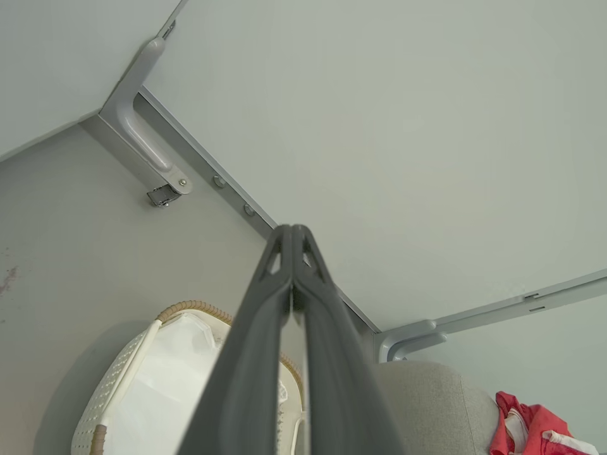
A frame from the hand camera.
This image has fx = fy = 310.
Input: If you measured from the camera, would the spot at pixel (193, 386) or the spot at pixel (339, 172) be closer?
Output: spot at pixel (193, 386)
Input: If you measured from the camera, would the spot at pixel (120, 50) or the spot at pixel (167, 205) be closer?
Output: spot at pixel (120, 50)
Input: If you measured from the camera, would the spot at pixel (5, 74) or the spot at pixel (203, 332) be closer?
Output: spot at pixel (5, 74)
